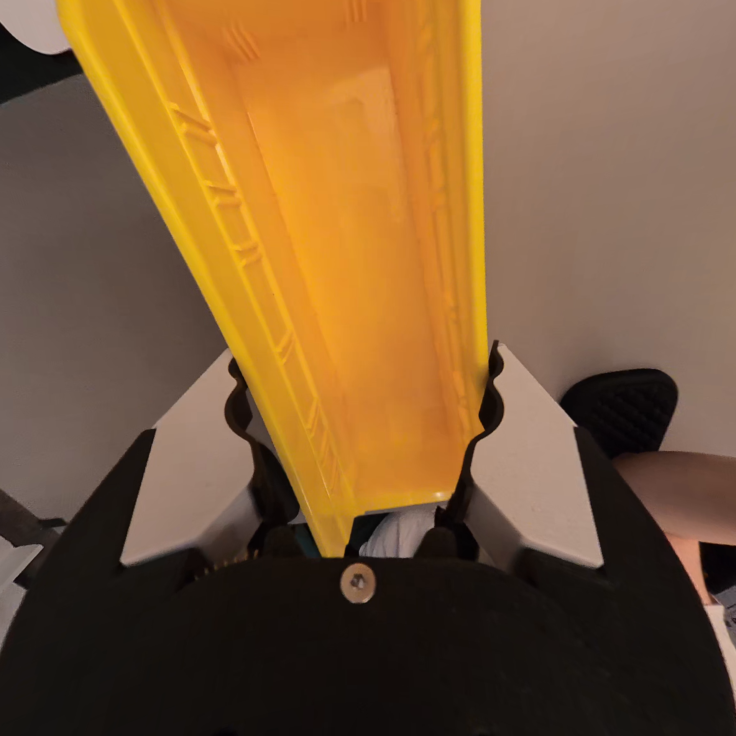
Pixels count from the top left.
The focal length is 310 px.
### is the top bin at column 338, row 278 behind the spot at pixel column 304, row 629 depth-wise
Yes or no?
yes

### I'd like to know the distance between the top bin at column 338, row 278 and the spot at pixel column 649, row 23.
Between the top bin at column 338, row 278 and the spot at pixel column 649, row 23, the distance is 28.0cm.

### What distance separates the spot at pixel column 396, row 442 from the camera?
Measured from the camera, the spot at pixel column 396, row 442 is 24.9cm away.

### What distance separates the spot at pixel column 445, row 244 from the camera?
The distance between the camera and the spot at pixel column 445, row 244 comes out to 13.1cm.

### How far away from the viewer does the spot at pixel column 649, row 23 sit?
From where the picture was taken, the spot at pixel column 649, row 23 is about 21.3cm away.

### Let me know whether the spot at pixel column 304, row 63 is farther from the camera than 31cm. Yes or no?
no

### Guess how far the spot at pixel column 289, row 489 is from the lens.
In this image, the depth of the spot at pixel column 289, row 489 is roughly 46.0cm.

### Depth reading at the spot at pixel column 365, row 308?
Seen from the camera, the spot at pixel column 365, row 308 lies at a depth of 20.4cm.

